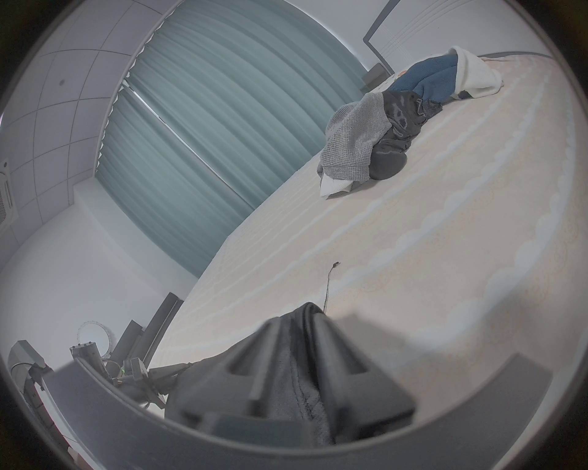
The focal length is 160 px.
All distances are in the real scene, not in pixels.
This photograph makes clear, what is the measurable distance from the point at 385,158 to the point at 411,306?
197 mm

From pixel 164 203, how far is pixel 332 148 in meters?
2.182

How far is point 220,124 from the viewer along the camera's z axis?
118.2cm

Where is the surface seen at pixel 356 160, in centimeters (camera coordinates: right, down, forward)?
(8.6, -10.4, 19.9)

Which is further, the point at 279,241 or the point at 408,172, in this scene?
the point at 279,241

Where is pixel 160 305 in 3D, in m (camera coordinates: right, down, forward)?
(-1.978, 1.030, 1.789)

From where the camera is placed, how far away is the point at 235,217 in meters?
1.679

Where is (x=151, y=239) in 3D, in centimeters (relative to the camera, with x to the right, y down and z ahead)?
(-217.6, 6.4, 191.6)

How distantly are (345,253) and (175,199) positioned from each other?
2078 millimetres

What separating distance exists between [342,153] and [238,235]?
2.855ft

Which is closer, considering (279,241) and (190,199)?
(279,241)

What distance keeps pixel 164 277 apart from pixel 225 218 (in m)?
1.347

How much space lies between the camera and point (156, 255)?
6.169 feet

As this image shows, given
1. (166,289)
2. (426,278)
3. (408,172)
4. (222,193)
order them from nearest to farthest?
1. (426,278)
2. (408,172)
3. (222,193)
4. (166,289)

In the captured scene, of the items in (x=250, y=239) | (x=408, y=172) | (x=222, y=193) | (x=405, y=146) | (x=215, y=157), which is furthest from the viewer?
(x=222, y=193)

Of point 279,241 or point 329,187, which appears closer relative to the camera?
point 329,187

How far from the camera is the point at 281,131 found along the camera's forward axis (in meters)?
1.222

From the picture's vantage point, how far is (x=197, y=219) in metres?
1.710

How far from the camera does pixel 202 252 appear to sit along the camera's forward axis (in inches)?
77.43

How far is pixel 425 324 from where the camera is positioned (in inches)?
2.76

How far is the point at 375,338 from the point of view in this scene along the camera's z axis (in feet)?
0.287

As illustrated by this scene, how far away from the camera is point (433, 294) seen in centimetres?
7.7

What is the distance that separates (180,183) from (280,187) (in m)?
1.234
